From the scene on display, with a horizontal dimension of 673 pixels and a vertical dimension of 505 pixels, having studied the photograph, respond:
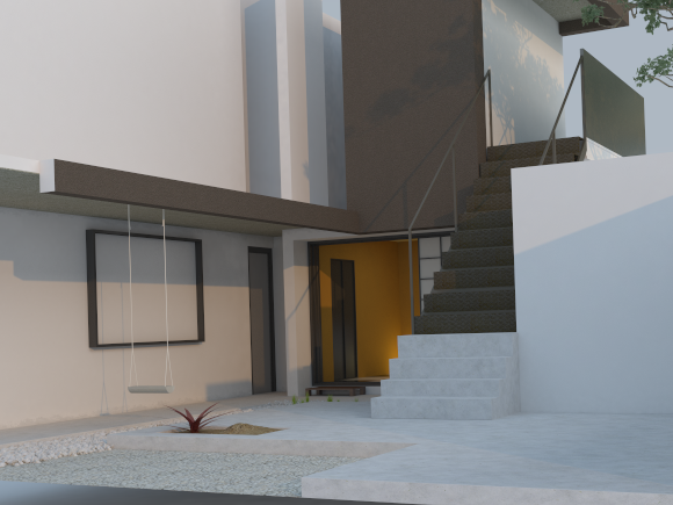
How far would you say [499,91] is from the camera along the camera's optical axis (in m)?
12.7

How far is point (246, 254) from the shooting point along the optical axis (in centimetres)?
1396

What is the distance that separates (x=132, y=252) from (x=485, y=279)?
4183mm

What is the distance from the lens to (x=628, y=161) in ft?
29.3

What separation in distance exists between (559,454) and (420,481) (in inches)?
50.3

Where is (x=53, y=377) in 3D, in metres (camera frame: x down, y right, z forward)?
(1.31, -2.93, 10.70)

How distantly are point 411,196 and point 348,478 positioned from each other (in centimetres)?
700

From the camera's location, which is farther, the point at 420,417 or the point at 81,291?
the point at 81,291

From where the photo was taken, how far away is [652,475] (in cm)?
534

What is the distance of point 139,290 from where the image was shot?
11957 mm

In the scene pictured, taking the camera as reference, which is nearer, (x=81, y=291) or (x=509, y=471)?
(x=509, y=471)

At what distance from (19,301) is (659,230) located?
20.4ft

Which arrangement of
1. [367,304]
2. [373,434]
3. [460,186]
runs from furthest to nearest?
1. [367,304]
2. [460,186]
3. [373,434]

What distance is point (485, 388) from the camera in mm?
8896

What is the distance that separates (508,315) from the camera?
31.5 feet

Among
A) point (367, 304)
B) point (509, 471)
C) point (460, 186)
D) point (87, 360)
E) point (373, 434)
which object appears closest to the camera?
point (509, 471)

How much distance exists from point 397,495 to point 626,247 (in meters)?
4.32

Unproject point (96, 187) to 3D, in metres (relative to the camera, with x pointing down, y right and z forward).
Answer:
(-0.53, -1.98, 8.61)

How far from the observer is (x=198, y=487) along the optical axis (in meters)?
6.27

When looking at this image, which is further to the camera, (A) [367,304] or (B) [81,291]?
(A) [367,304]

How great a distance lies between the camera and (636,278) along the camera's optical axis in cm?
885

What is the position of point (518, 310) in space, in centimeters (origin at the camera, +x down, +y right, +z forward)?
(53, 167, 936)

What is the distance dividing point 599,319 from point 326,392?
17.4ft
